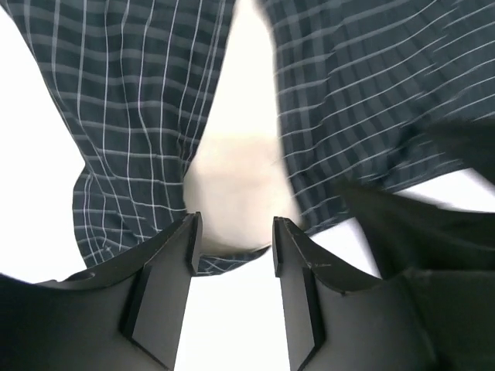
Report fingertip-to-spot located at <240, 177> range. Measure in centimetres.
about 10.8 cm
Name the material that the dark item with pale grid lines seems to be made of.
Fabric
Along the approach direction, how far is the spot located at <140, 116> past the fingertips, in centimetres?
about 10.4 cm
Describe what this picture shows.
A black gripper with its two fingers apart is over a dark, wrinkled cloth with a pale grid pattern and a cream-colored area in its middle, lying on a white surface.
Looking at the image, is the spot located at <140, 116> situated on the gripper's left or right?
left
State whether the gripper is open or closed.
Open
